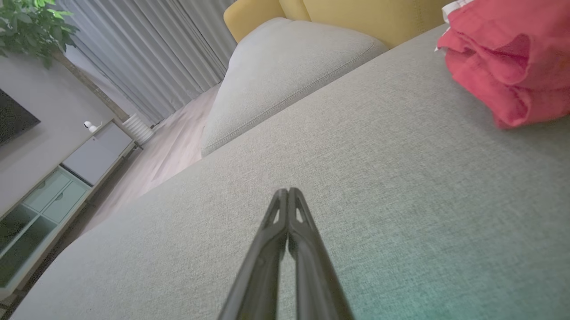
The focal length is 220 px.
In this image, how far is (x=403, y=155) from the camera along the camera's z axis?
0.173 m

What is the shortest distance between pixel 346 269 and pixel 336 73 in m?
0.481

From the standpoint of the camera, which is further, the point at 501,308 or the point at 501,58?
the point at 501,58

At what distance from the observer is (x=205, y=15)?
293.6 centimetres

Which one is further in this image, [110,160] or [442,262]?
[110,160]

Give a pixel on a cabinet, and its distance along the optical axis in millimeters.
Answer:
(54, 195), 1714 millimeters

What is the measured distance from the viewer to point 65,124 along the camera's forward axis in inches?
91.83

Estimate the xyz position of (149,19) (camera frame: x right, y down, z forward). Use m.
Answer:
(-1.833, -2.144, 2.871)

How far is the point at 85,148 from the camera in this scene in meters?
2.123

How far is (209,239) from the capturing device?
0.216m

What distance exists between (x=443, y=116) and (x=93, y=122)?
3.594m

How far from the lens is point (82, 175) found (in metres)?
1.991

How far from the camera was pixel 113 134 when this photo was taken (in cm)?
251.9

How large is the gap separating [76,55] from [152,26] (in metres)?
1.074

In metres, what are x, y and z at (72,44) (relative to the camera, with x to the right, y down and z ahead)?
(-2.574, -1.615, 2.498)

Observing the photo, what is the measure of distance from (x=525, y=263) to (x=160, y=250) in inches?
11.69

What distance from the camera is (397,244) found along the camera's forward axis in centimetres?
13.3

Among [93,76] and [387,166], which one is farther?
[93,76]
